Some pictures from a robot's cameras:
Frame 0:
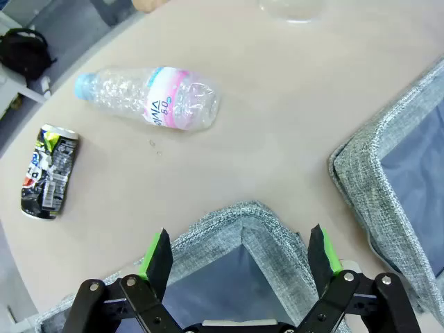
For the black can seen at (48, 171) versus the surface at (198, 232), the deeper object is the black can seen at (48, 171).
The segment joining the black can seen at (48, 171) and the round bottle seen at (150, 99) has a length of 16 cm.
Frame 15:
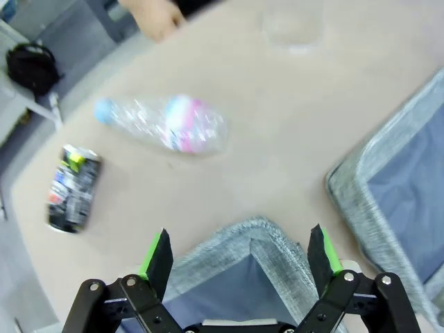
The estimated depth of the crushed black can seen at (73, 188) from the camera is 28 cm.
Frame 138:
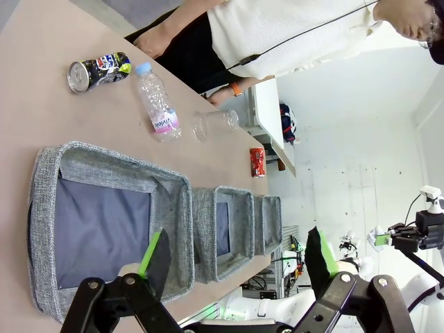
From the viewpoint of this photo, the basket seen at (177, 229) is 48 cm away.
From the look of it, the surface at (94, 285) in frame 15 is 9 cm from the camera.
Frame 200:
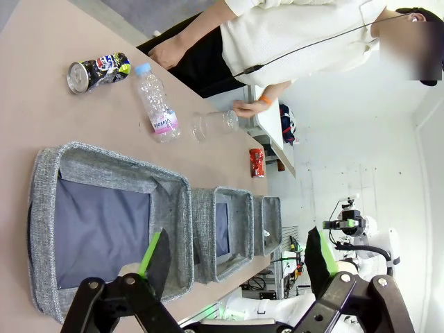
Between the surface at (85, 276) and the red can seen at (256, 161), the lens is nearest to the surface at (85, 276).
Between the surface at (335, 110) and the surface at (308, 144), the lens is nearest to the surface at (335, 110).
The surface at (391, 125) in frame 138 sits 308 cm from the camera.
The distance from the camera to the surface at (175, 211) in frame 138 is 49 cm.
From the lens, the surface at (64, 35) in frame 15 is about 162 cm away.
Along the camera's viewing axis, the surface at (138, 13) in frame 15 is 40 cm out.
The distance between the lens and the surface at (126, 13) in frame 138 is 142 cm.
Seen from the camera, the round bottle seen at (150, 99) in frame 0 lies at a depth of 22 cm.
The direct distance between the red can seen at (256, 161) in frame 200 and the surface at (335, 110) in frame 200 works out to 241 cm.
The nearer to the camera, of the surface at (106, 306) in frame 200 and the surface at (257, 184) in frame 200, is the surface at (106, 306) in frame 200.
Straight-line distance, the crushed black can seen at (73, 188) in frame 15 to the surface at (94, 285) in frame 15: 24 cm.
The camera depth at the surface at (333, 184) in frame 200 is 342 cm.
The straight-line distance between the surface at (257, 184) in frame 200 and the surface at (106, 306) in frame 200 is 104 cm.
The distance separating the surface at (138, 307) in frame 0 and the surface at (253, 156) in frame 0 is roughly 19 cm.
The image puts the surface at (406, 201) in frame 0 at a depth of 21 cm.
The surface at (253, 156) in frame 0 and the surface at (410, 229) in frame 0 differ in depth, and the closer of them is the surface at (410, 229) in frame 0.
